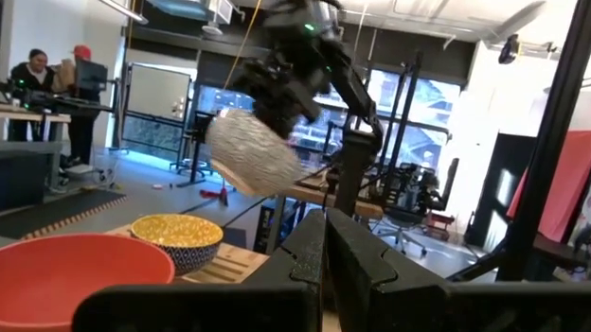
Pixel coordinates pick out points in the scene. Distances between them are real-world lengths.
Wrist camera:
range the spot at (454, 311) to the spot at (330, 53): 18.3 inches
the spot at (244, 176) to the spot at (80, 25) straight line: 213.8 inches
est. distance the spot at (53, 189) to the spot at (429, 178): 141.4 inches
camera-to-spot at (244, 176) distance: 12.6 inches
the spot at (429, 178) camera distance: 101.5 inches
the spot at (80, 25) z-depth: 171.6 inches
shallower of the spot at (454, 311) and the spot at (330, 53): The spot at (454, 311)
